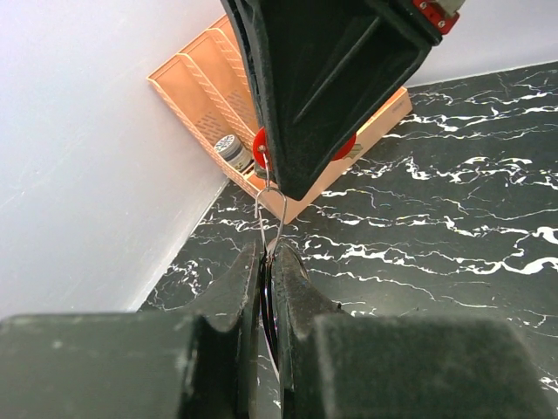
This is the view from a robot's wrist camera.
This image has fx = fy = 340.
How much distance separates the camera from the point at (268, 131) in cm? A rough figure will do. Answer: 14
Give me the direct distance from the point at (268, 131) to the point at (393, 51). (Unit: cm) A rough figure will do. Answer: 5
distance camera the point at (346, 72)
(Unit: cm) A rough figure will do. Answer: 13
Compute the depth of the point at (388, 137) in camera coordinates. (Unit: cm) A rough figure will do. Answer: 61
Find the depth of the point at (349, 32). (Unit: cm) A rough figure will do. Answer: 12
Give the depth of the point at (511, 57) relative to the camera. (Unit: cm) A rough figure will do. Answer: 59
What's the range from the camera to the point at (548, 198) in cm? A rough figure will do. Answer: 39
